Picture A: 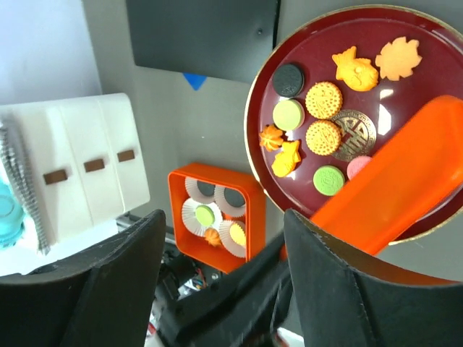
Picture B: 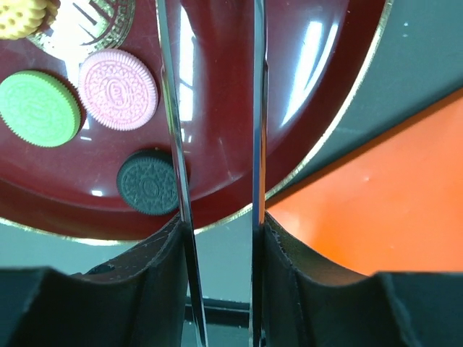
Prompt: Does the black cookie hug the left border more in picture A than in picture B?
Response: no

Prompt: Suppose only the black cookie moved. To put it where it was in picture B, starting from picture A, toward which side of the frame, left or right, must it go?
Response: left

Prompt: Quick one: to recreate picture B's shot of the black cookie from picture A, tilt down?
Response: no

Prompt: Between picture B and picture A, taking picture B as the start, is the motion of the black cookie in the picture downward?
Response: no

